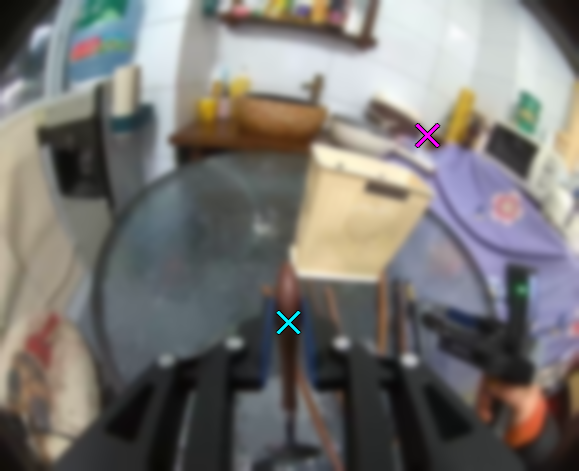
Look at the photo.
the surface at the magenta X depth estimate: 1067 millimetres.
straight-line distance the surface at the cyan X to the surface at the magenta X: 1470 millimetres.
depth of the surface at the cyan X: 111 millimetres.
